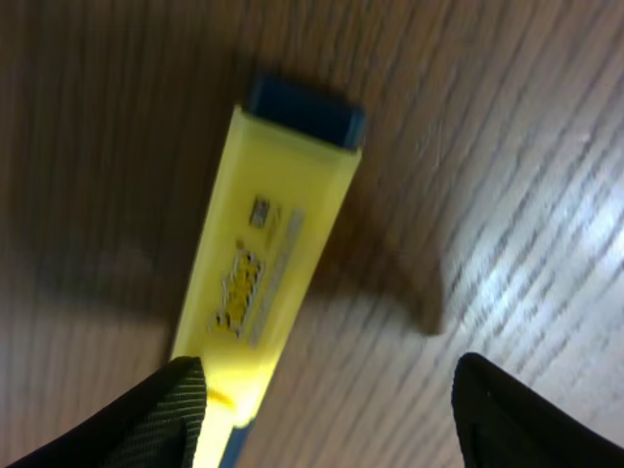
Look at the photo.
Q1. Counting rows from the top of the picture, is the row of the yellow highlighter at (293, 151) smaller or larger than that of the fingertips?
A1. smaller

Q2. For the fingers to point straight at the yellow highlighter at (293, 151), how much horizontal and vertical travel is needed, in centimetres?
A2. 0.6 centimetres to the left, then 5.2 centimetres up

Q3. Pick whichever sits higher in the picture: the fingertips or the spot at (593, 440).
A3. the fingertips

